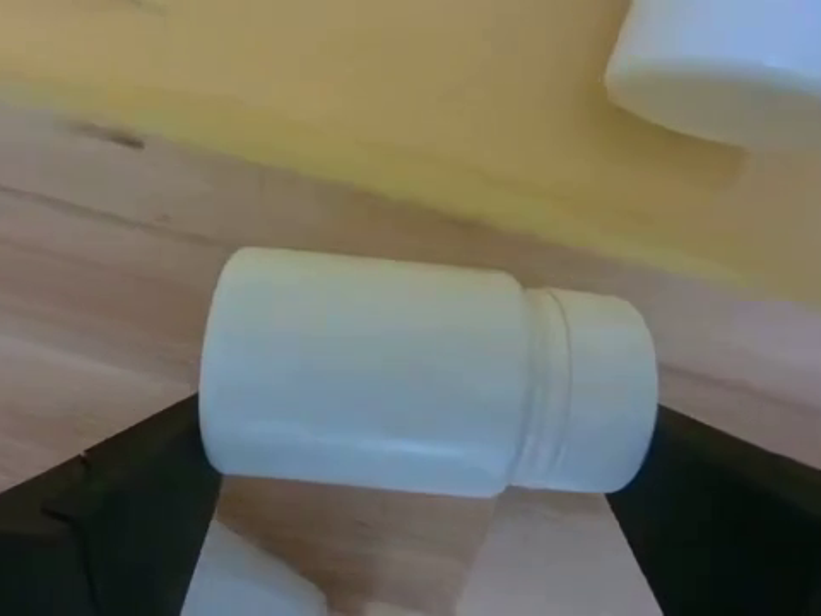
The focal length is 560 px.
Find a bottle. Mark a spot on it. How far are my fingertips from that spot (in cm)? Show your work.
Where the fingertips would meet: at (410, 405), depth ≈ 10.9 cm
Bottle: at (413, 377), depth ≈ 8.2 cm
Forward = object depth − fingertip depth = 8.2 − 10.9 = -2.7 cm
Right of the fingertips ≈ -0.2 cm
Down from the fingertips ≈ -0.9 cm
Straight-line distance = √(forward² + right² + down²) = √((-2.7)² + (-0.2)² + (-0.9)²) = 2.9 cm
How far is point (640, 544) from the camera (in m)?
0.088
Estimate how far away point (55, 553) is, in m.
0.056
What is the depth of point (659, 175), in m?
0.116
